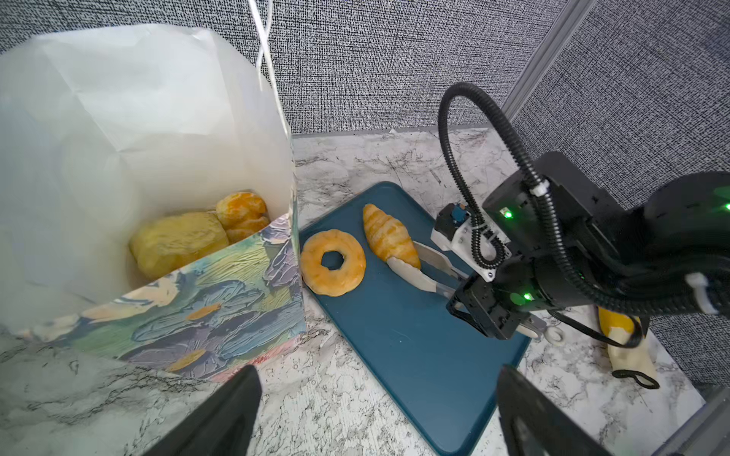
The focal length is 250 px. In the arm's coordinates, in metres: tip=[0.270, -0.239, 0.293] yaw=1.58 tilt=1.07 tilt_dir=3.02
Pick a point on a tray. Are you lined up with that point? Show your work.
Tray: pixel (434, 363)
Where the gripper would land if lowered straight down: (322, 406)
Offset right in the image ≈ 0.157 m
Offset up in the image ≈ 0.050 m
Image right, in the arm's axes = (cos(yaw), sin(yaw)) = (cos(1.58), sin(1.58)) = (-0.009, 1.000)
Image up, in the arm's axes = (-sin(yaw), cos(yaw)) = (-1.000, -0.009)
Move = offset right * image right + offset up * image up = 0.157 * (-0.009, 1.000) + 0.050 * (-1.000, -0.009) = (-0.051, 0.157) m
Target = tip + move = (0.270, -0.239) + (-0.051, 0.157) = (0.219, -0.082) m
Length of the move = sqrt((-0.051)^2 + 0.157^2) = 0.165 m
Lined up (within 0.02 m)? 0.165 >= 0.02, so no
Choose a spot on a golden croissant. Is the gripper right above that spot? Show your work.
Golden croissant: pixel (386, 233)
Where the gripper would land if lowered straight down: (322, 406)
Offset right in the image ≈ 0.075 m
Offset up in the image ≈ 0.219 m
Image right, in the arm's axes = (cos(yaw), sin(yaw)) = (cos(1.58), sin(1.58)) = (-0.009, 1.000)
Image up, in the arm's axes = (-sin(yaw), cos(yaw)) = (-1.000, -0.009)
Move = offset right * image right + offset up * image up = 0.075 * (-0.009, 1.000) + 0.219 * (-1.000, -0.009) = (-0.220, 0.073) m
Target = tip + move = (0.270, -0.239) + (-0.220, 0.073) = (0.050, -0.166) m
Length of the move = sqrt((-0.220)^2 + 0.073^2) = 0.232 m
Lined up (within 0.02 m)? 0.232 >= 0.02, so no
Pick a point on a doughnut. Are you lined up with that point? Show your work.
Doughnut: pixel (328, 282)
Where the gripper would land if lowered straight down: (322, 406)
Offset right in the image ≈ -0.009 m (as if seen from straight overhead; perspective puts the point's pixel right of the landing spot)
Offset up in the image ≈ 0.144 m
Image right, in the arm's axes = (cos(yaw), sin(yaw)) = (cos(1.58), sin(1.58)) = (-0.009, 1.000)
Image up, in the arm's axes = (-sin(yaw), cos(yaw)) = (-1.000, -0.009)
Move = offset right * image right + offset up * image up = -0.009 * (-0.009, 1.000) + 0.144 * (-1.000, -0.009) = (-0.144, -0.010) m
Target = tip + move = (0.270, -0.239) + (-0.144, -0.010) = (0.126, -0.249) m
Length of the move = sqrt((-0.144)^2 + (-0.010)^2) = 0.144 m
Lined up (within 0.02 m)? 0.144 >= 0.02, so no
